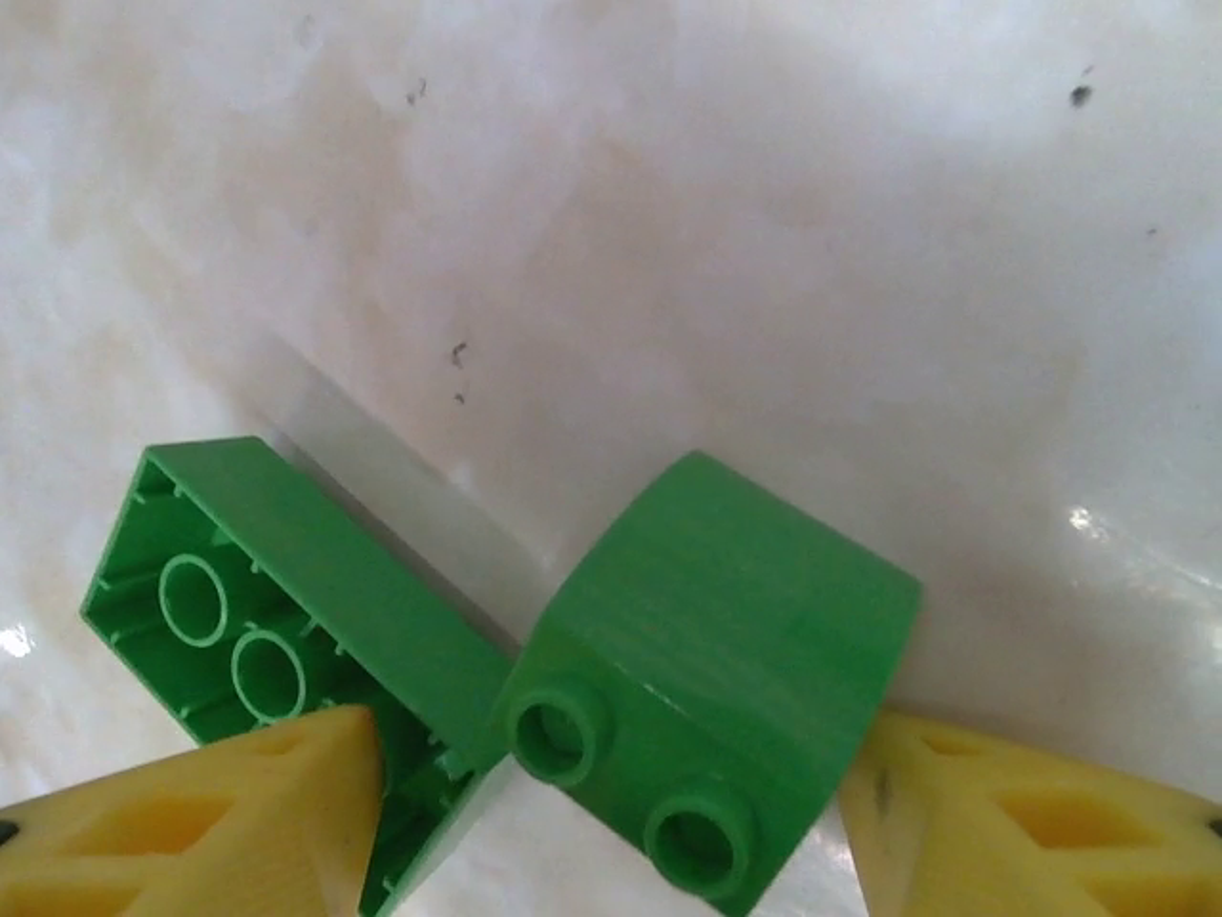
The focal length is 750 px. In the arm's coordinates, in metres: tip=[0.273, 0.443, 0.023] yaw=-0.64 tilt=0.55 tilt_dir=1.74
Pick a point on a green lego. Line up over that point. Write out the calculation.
Green lego: at (697, 682)
Going straight down, the gripper lands at: (646, 718)
Error right in the picture ≈ 0.017 m
Error up in the picture ≈ 0.018 m
Picture right, in the arm's axes = (cos(yaw), sin(yaw)) = (cos(-0.64), sin(-0.64)) = (0.802, -0.597)
Picture up, in the arm's axes = (-sin(yaw), cos(yaw)) = (0.597, 0.802)
Move = error right · picture right + error up · picture up = 0.017 · (0.802, -0.597) + 0.018 · (0.597, 0.802) = (0.024, 0.004) m
Goal = tip + move = (0.273, 0.443) + (0.024, 0.004) = (0.297, 0.447) m
Distance to move = √(0.024² + 0.004²) = 0.024 m
Lined up to begin with (within 0.02 m)? 0.024 ≥ 0.02, so no
